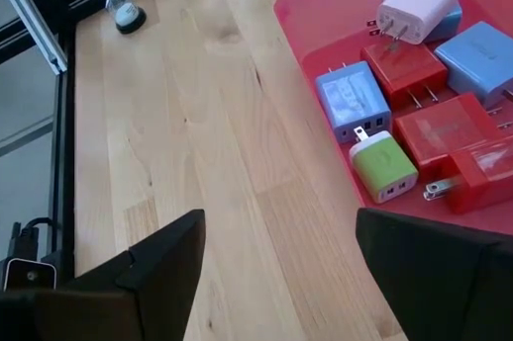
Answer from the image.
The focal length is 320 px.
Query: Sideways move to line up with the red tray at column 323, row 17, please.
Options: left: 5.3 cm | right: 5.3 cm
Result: right: 5.3 cm
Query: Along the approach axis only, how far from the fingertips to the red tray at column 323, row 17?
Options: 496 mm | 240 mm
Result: 240 mm
